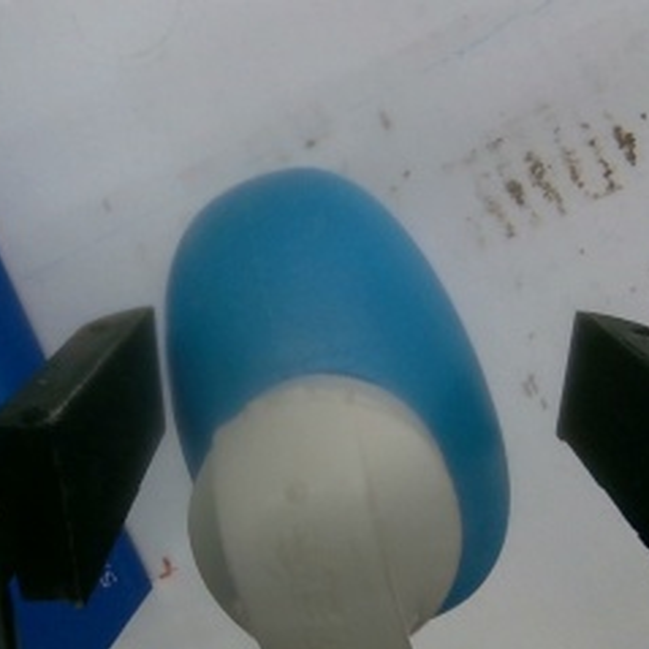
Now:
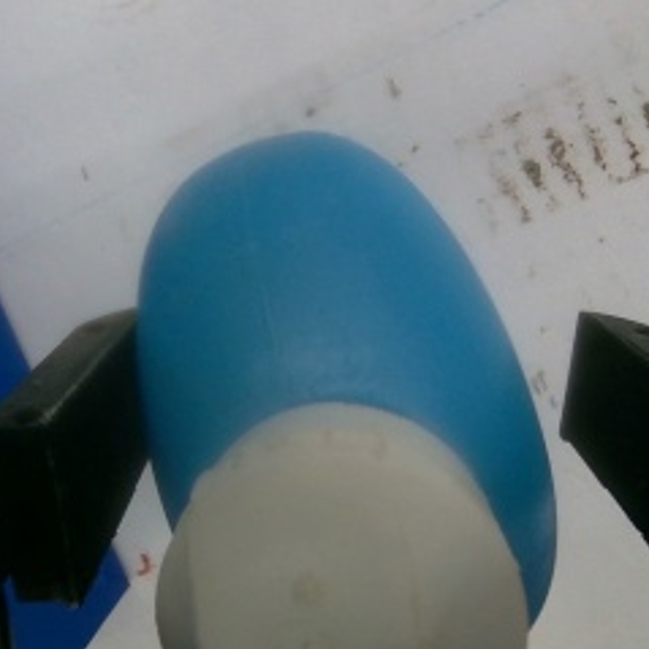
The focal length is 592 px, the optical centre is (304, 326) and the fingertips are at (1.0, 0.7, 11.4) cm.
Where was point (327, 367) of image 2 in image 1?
[315, 348]
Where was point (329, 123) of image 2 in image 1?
[328, 153]
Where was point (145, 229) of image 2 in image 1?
[163, 251]
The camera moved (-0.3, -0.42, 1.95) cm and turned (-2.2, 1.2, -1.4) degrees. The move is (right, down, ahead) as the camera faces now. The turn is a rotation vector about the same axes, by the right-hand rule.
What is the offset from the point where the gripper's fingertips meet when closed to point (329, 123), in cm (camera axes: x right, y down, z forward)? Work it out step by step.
In image 1: (328, 153)
Lens distortion: small
Without the rotation = (328, 153) rotated by (2.2, -1.2, 1.4) degrees = (320, 129)
Disparity in x = 320 − 329 = -9 px, too small to triangulate
Depth ≈ 22.2 cm
Right of the camera = (x − centre x) × depth ÷ focal length = (329 − 304) × 22.2 ÷ 592 = 0.9 cm
Down from the camera = (y − centre y) × depth ÷ focal length = (123 − 326) × 22.2 ÷ 592 = -7.6 cm
From the fingertips = (right, down, depth) − fingertips = (0.9, -7.6, 22.2) − (1.0, 0.7, 11.4) = (-0.1, -8.3, 10.8) cm
Is that point where the fingertips would close? no
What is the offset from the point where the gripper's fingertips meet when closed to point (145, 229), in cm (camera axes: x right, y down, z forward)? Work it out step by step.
In image 1: (163, 251)
Lens distortion: small
Without the rotation = (163, 251) rotated by (2.2, -1.2, 1.4) degrees = (151, 224)
Disparity in x = 151 − 145 = 6 px, too small to triangulate
Depth ≈ 23.7 cm
Right of the camera = (x − centre x) × depth ÷ focal length = (145 − 304) × 23.7 ÷ 592 = -6.4 cm
Down from the camera = (y − centre y) × depth ÷ focal length = (229 − 326) × 23.7 ÷ 592 = -3.9 cm
From the fingertips = (right, down, depth) − fingertips = (-6.4, -3.9, 23.7) − (1.0, 0.7, 11.4) = (-7.4, -4.6, 12.3) cm
Is that point where the fingertips would close? no
